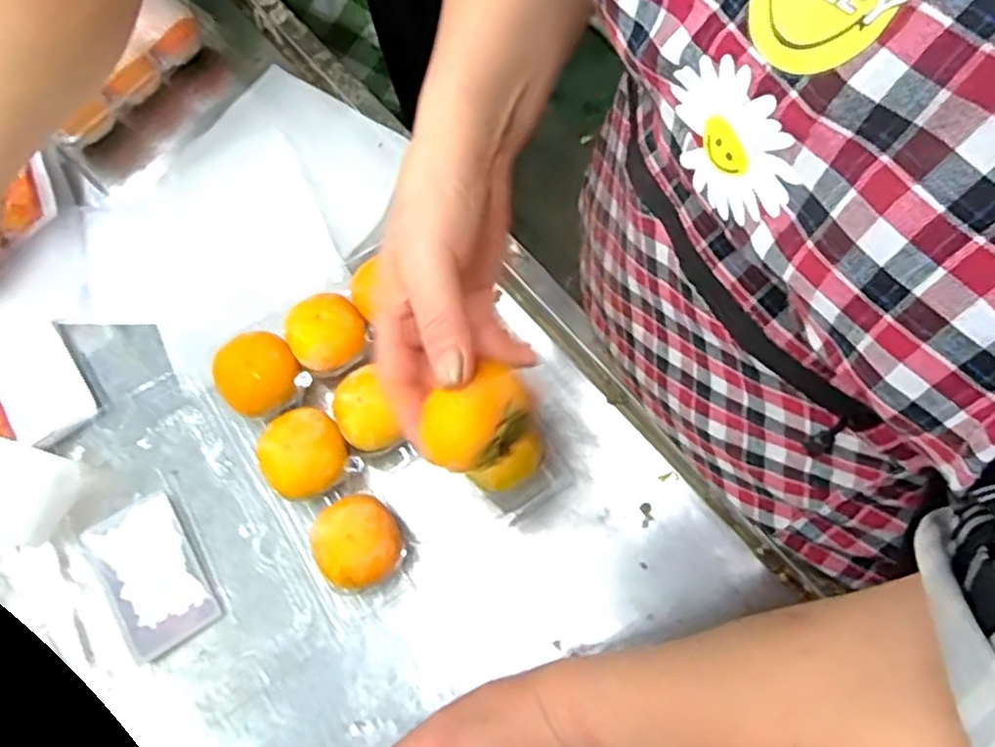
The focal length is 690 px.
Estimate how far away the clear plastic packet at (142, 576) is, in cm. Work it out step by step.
Opposite edges: (118, 510), (184, 642)
Real size ~ 9.8 cm
Size in pixels = sqrt((184 - 118)**2 + (642 - 510)**2) = 148 px
Distance = focal length * real size / size in pixels = 690 * 9.8 / 148 = 45.7 cm
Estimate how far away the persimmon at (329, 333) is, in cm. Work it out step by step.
Opposite edges: (324, 292), (324, 375)
Real size ~ 5.8 cm
Size in pixels = 375 - 292 = 83 px
Distance = focal length * real size / size in pixels = 690 * 5.8 / 83 = 48.2 cm
